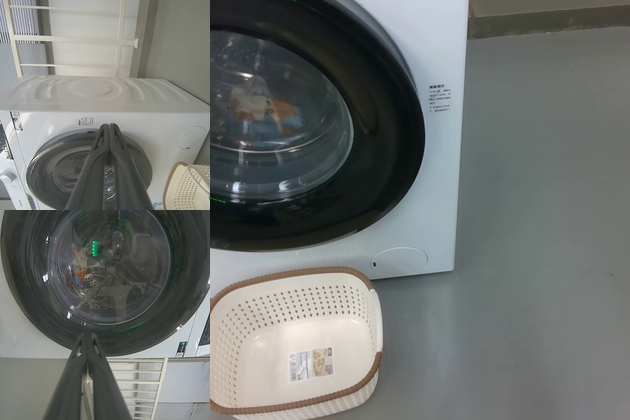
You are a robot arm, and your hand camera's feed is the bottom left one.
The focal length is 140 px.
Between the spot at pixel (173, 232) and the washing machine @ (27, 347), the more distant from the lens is the washing machine @ (27, 347).
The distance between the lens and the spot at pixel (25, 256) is 28.6 centimeters.
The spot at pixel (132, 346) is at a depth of 39.1 centimeters.
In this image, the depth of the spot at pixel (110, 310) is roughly 41.5 centimeters.
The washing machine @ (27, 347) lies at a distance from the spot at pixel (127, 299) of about 37.0 centimeters.
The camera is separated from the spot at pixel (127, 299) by 39.9 centimeters.
